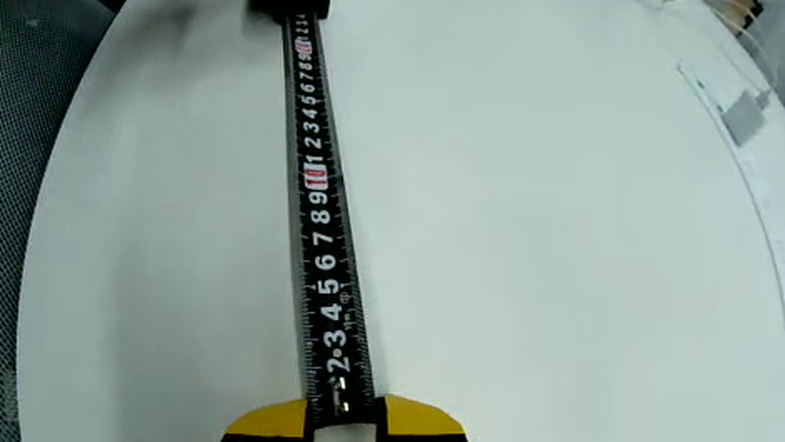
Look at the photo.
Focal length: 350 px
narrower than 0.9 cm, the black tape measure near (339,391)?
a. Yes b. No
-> b.
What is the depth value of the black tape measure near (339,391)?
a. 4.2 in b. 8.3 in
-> a.
